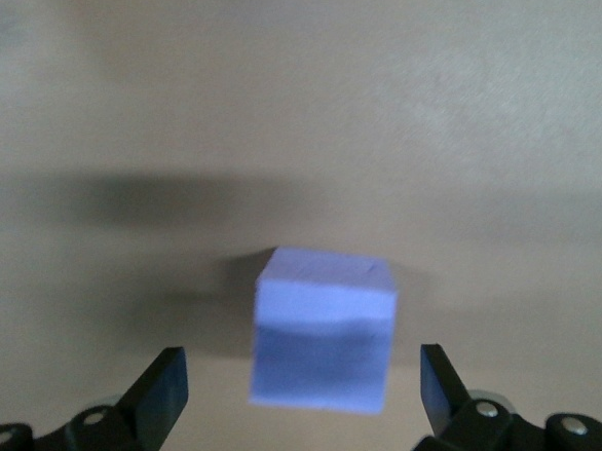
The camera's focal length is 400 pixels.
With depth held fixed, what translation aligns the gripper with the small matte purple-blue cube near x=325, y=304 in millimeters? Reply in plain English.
Shift 8 millimeters right and 19 millimeters up.
